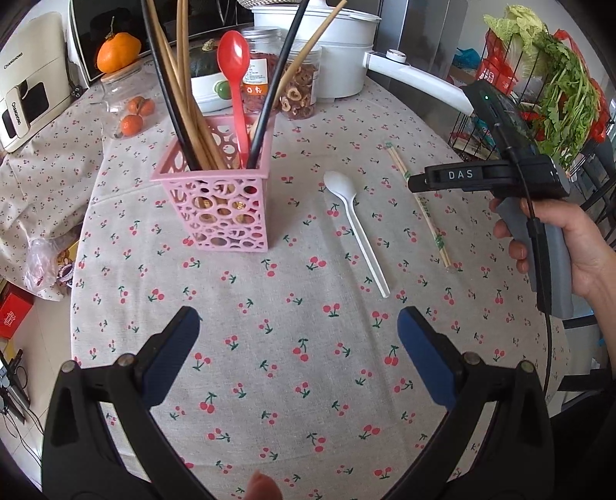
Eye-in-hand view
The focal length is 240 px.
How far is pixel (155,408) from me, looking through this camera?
Approximately 130 millimeters.
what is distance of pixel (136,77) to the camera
About 250 millimeters from the camera.
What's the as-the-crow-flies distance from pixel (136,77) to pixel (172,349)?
Around 420 millimeters.
